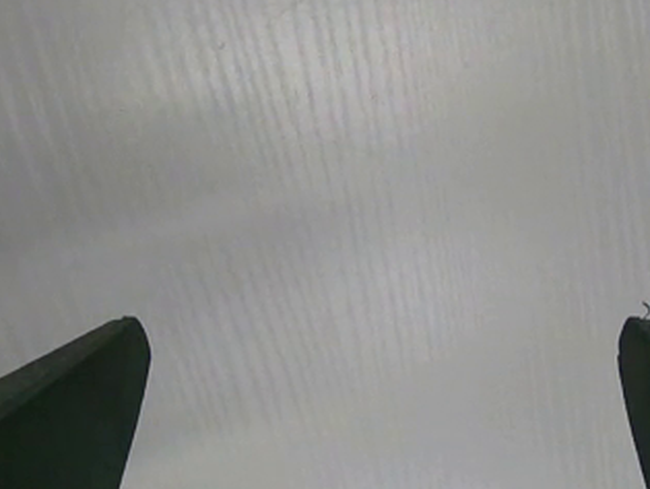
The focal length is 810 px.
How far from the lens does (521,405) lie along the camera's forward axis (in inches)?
11.02

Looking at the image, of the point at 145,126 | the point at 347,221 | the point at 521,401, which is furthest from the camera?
the point at 521,401

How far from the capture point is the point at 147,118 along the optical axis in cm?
22.4

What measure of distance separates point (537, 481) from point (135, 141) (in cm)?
18.4

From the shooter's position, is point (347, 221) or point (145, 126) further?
point (347, 221)

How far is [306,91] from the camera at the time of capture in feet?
0.77

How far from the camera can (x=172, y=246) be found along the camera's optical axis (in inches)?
9.18

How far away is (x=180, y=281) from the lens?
236mm

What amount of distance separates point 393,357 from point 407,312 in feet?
0.05

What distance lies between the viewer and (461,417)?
0.27 meters

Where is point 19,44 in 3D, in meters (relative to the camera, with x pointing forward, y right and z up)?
(0.211, -0.077, 0.051)

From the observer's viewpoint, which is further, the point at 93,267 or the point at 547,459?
the point at 547,459

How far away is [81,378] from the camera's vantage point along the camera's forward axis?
0.12m

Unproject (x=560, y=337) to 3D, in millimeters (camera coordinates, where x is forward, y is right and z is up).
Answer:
(279, 83, -33)

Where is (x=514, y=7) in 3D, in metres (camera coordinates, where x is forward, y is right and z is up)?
(0.248, 0.059, 0.074)

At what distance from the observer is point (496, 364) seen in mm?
273

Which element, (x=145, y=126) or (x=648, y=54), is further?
(x=648, y=54)

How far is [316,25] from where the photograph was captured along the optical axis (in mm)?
232

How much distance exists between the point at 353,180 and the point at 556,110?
0.07 meters

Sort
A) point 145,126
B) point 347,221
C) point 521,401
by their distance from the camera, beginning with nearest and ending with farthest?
point 145,126
point 347,221
point 521,401

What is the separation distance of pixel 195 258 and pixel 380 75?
76mm

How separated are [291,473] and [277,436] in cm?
1.4

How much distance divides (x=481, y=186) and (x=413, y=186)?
0.02 meters
